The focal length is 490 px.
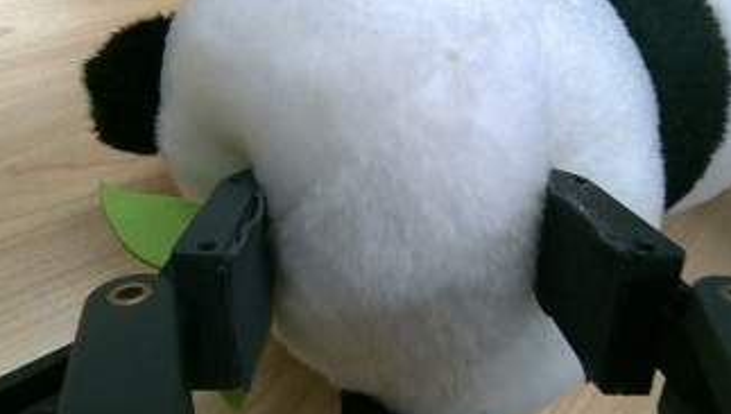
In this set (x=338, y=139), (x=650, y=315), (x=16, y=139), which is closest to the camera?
(x=650, y=315)

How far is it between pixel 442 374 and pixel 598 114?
6.4 cm

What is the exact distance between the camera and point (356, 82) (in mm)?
90

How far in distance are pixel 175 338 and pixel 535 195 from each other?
6.2 centimetres

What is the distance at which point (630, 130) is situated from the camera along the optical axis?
10.4 cm

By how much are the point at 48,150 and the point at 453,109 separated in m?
0.132

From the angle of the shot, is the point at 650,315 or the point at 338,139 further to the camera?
the point at 338,139

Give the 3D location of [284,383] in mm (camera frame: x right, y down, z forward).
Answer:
(-24, 51, 143)

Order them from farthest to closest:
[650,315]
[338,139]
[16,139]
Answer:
[16,139] > [338,139] > [650,315]

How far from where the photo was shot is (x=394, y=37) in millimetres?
92

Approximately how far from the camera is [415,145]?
9.0cm

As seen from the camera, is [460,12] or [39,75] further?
[39,75]

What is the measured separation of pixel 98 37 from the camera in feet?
0.603

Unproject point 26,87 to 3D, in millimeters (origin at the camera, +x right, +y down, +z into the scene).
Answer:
(-115, -41, 161)

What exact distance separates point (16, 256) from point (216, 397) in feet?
0.222

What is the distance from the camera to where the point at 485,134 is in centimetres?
8.9

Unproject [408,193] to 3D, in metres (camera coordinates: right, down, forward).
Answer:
(0.008, -0.003, 0.091)

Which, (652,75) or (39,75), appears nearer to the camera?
(652,75)

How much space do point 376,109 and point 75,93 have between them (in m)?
0.131

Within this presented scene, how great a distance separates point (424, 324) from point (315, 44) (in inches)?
2.24

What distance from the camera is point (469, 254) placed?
0.083 meters

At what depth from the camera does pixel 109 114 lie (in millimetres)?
129

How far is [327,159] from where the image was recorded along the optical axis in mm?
95
